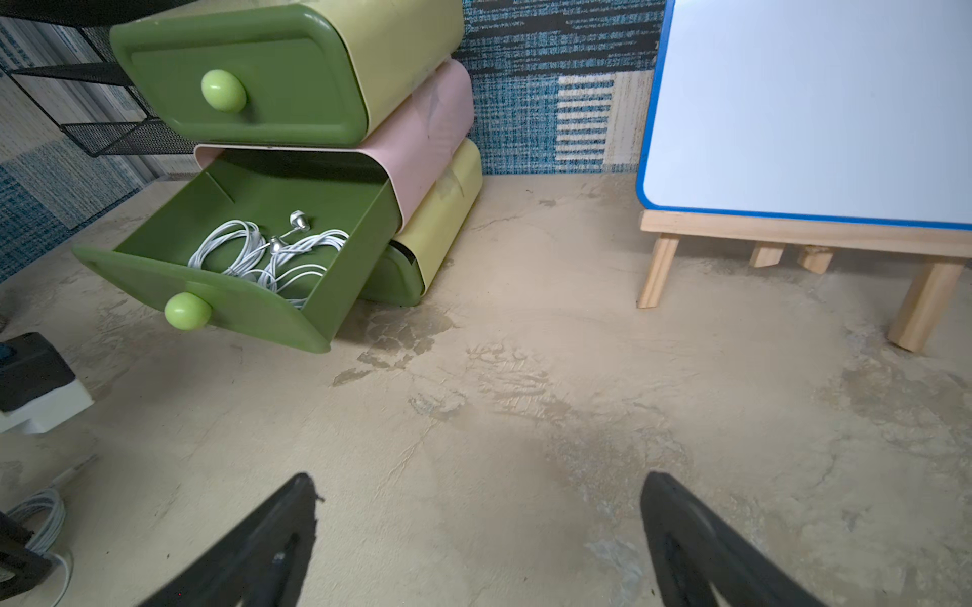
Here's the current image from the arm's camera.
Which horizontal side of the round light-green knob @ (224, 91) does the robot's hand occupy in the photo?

right

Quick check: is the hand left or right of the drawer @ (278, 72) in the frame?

right

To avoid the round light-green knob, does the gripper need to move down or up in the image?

down

